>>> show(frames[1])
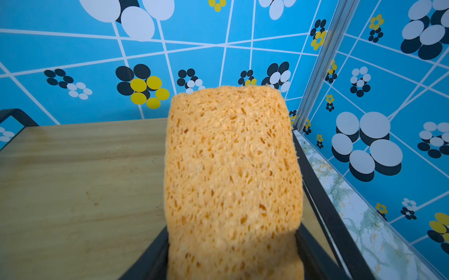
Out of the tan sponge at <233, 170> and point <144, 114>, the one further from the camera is point <144, 114>.
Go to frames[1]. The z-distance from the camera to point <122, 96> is 371 millimetres.
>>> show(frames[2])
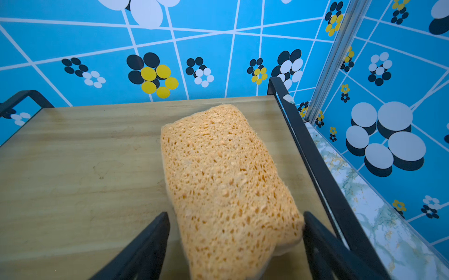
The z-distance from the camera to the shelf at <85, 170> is 138 millimetres.
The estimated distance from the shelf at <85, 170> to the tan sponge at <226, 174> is 131 millimetres.
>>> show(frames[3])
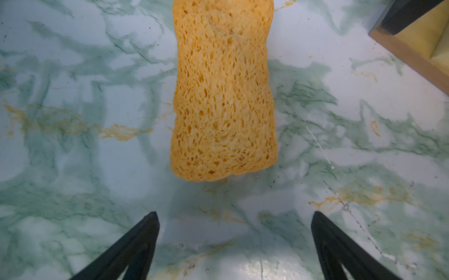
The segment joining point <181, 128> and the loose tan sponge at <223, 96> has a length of 29 millimetres.
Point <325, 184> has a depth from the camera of 116 millimetres.
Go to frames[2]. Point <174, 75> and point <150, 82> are 61 millimetres apart.
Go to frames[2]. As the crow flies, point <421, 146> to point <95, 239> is 644 millimetres.
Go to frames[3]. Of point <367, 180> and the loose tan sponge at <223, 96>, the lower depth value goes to the loose tan sponge at <223, 96>.
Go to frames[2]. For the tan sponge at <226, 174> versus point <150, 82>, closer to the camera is the tan sponge at <226, 174>.
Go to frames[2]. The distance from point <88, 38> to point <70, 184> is 306 millimetres.
